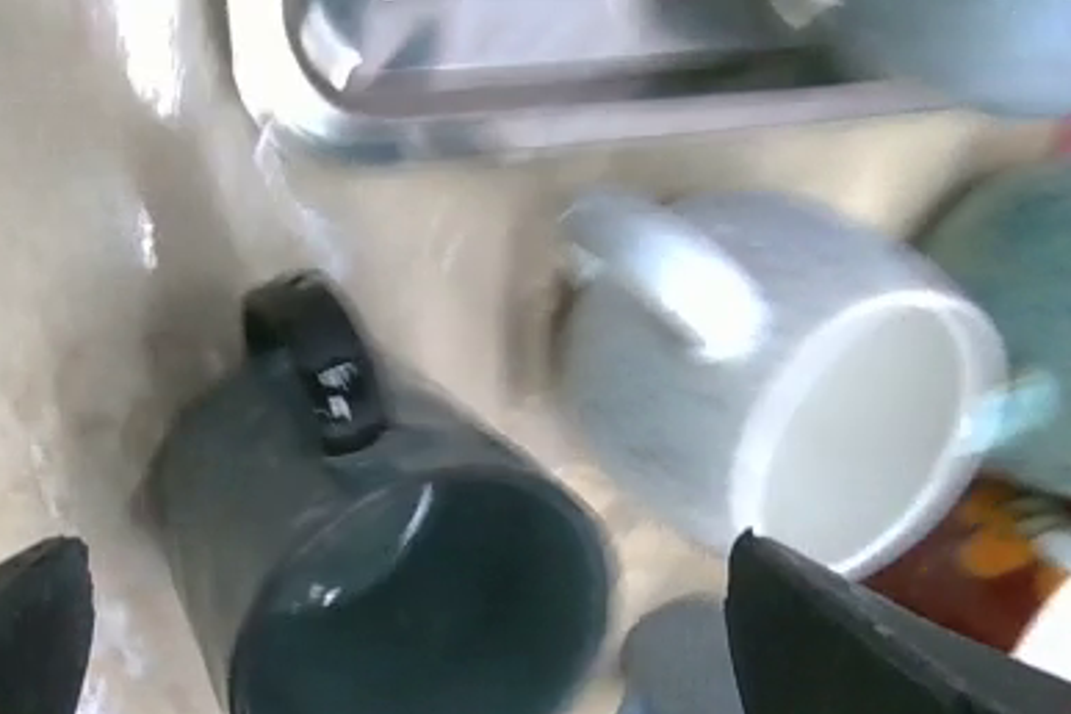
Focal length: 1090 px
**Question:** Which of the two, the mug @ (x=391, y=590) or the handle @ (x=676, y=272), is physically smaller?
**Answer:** the handle

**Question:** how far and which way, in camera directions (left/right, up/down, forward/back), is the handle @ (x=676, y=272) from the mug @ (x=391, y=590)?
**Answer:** 62 millimetres right, then 79 millimetres up, then 78 millimetres back

